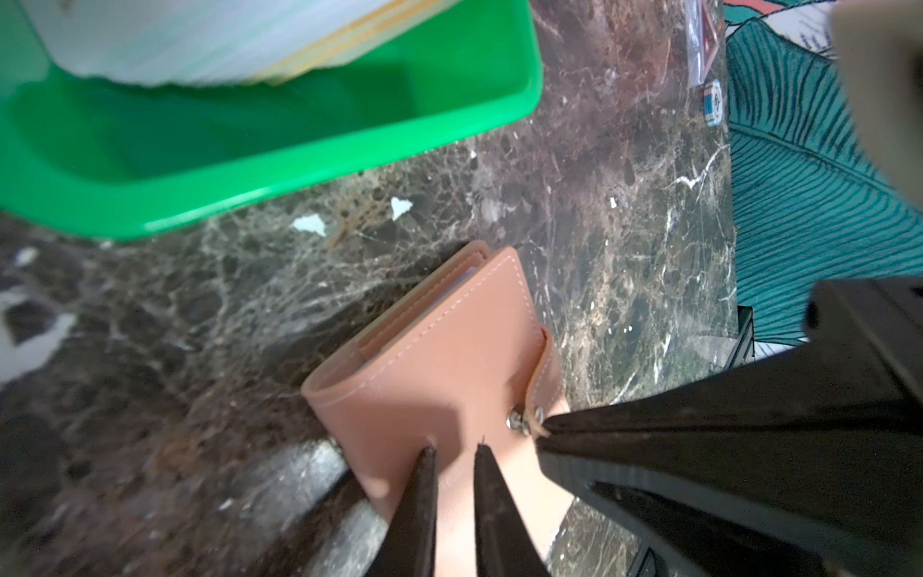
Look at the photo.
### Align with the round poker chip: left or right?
My answer: right.

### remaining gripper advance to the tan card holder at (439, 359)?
Approximately 1.2 cm.

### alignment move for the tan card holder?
Slide 0.3 cm to the left and 2.6 cm up.

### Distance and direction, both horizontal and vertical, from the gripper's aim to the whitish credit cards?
Move the gripper 4.3 cm to the left and 9.7 cm up.

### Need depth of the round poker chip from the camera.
Depth: 31.4 cm.

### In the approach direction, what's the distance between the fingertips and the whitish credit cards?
0.6 cm along the approach axis.

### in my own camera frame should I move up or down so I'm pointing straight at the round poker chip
Up from the camera's view.

